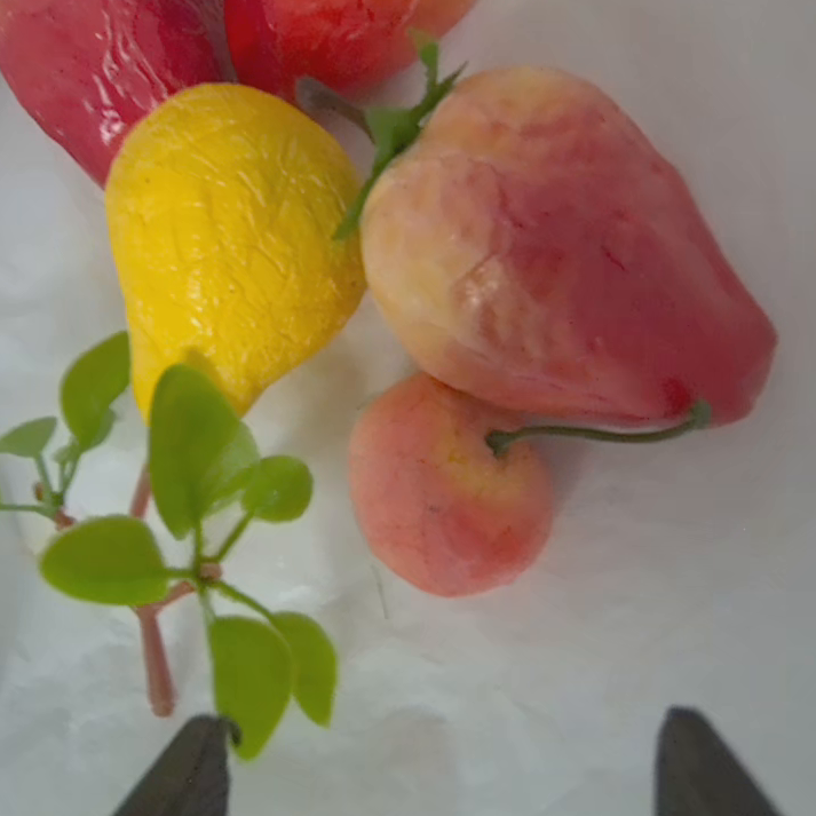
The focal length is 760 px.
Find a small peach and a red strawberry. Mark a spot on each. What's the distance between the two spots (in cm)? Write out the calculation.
Small peach: pixel (444, 489), depth ≈ 13.5 cm
Red strawberry: pixel (98, 14), depth ≈ 16.8 cm
Gap in the image plane ≈ 11.6 cm
Depth gap = 16.8 − 13.5 = 3.3 cm
Total distance = √(gap in the image plane² + depth gap²) = √(11.6² + 3.3²) = 12.1 cm
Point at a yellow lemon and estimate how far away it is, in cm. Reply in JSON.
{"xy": [230, 239], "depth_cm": 13.8}
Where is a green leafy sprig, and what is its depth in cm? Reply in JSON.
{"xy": [176, 507], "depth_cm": 14.8}
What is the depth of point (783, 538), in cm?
14.3
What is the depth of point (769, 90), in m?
0.153
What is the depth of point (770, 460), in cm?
14.5
